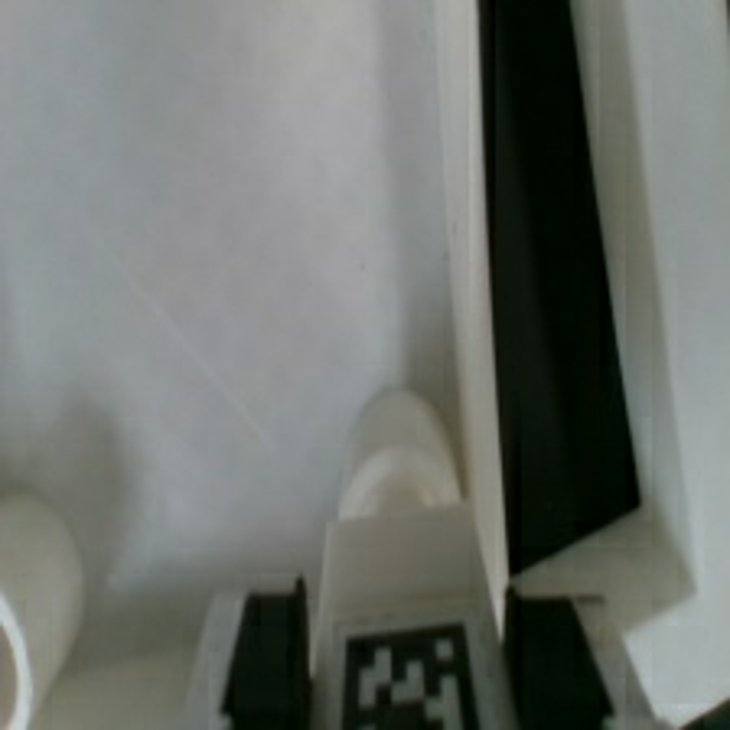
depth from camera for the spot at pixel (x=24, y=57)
13.4 centimetres

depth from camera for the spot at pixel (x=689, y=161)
11.0 centimetres

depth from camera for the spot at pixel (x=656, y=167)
11.1 centimetres

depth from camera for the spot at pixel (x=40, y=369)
14.6 centimetres

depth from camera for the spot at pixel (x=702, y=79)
10.8 centimetres

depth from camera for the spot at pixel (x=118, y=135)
13.7 centimetres

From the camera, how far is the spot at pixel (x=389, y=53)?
13.3 centimetres

